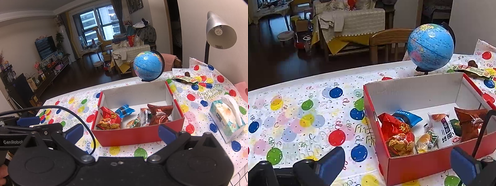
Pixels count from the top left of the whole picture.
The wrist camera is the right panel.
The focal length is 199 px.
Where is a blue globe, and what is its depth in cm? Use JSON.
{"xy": [430, 47], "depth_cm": 50.8}
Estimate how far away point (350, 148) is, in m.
0.439
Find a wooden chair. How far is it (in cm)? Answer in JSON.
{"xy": [389, 42], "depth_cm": 98.6}
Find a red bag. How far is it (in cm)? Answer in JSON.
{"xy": [397, 135], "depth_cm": 36.8}
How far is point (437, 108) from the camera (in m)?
0.566
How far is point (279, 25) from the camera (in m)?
3.155
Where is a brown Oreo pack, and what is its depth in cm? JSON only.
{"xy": [470, 123], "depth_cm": 40.4}
